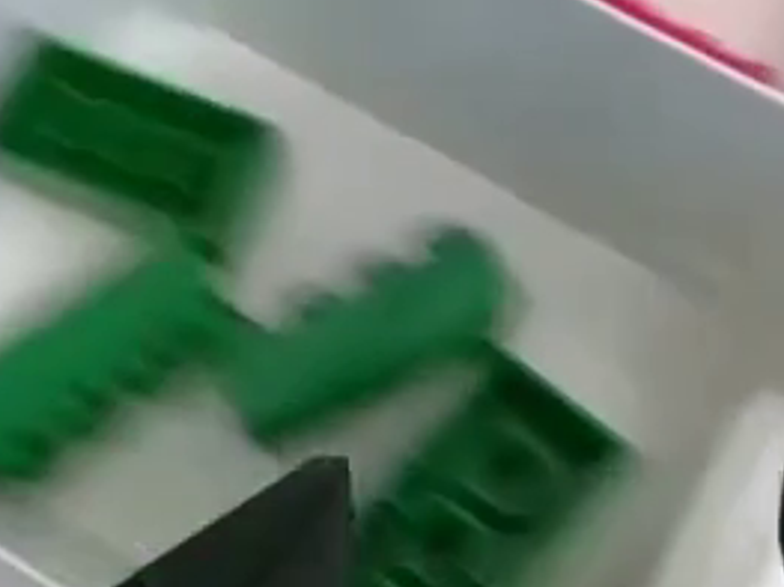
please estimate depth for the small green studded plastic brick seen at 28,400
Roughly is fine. 8 inches.
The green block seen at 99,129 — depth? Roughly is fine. 9 inches.
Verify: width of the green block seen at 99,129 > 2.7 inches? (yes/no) No.
